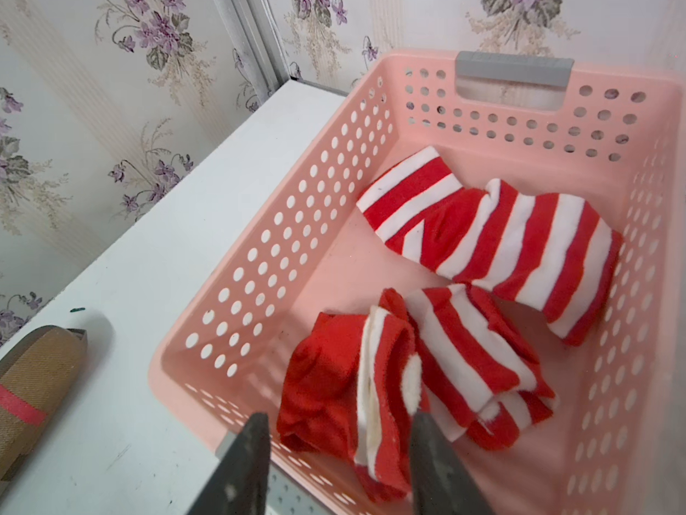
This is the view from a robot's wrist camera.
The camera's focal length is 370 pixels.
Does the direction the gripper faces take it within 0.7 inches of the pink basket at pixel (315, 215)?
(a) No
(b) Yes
a

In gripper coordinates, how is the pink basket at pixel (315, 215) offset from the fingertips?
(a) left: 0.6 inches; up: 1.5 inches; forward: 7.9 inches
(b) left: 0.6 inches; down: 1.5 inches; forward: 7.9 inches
b

